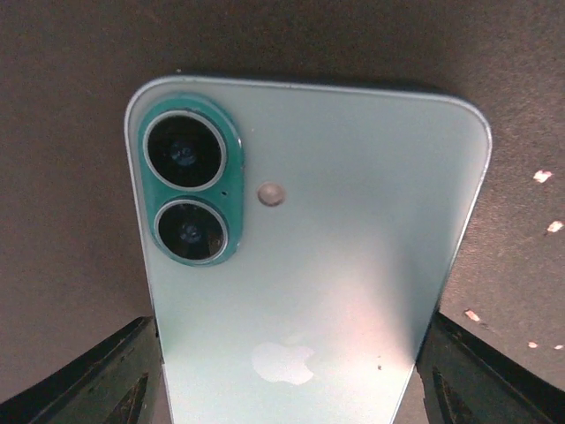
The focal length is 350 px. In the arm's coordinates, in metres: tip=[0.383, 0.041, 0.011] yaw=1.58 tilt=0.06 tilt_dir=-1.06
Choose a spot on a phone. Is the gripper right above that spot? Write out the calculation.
Phone: at (305, 208)
Spot straight below the gripper: (288, 333)
Gap right in the image ~ 0.003 m
Gap up in the image ~ 0.042 m
Image right, in the arm's axes = (cos(yaw), sin(yaw)) = (cos(1.58), sin(1.58)) = (-0.009, 1.000)
Image up, in the arm's axes = (-sin(yaw), cos(yaw)) = (-1.000, -0.009)
Move = gap right * image right + gap up * image up = 0.003 * (-0.009, 1.000) + 0.042 * (-1.000, -0.009) = (-0.042, 0.003) m
Goal = tip + move = (0.383, 0.041) + (-0.042, 0.003) = (0.341, 0.044) m
Distance to move = sqrt((-0.042)**2 + 0.003**2) = 0.042 m
Lined up (within 0.02 m)? 0.042 >= 0.02, so no
